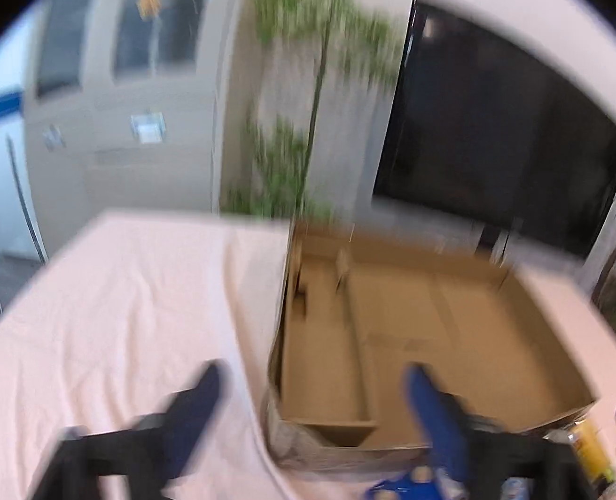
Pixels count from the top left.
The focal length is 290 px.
### Give me the range from the camera to the point at (453, 384). I need it in inches. Format: JSON
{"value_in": 12.3}

### Give me the direct distance from the point at (453, 384) to the point at (193, 202). I need it in inches. Format: JSON
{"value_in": 28.8}

### If I'm looking through this camera, how far away is the point at (107, 184)? I need it in inches. Format: JSON
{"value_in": 27.1}

### Guess how far the point at (525, 272) is from the lens. I need it in inches. Format: JSON
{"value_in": 25.9}

### Tell me the distance between the point at (179, 495) and the point at (525, 272). I need it in inches. Format: JSON
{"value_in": 35.4}

### Depth estimate for the point at (497, 79), please. I need it in inches. Format: JSON
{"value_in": 24.4}

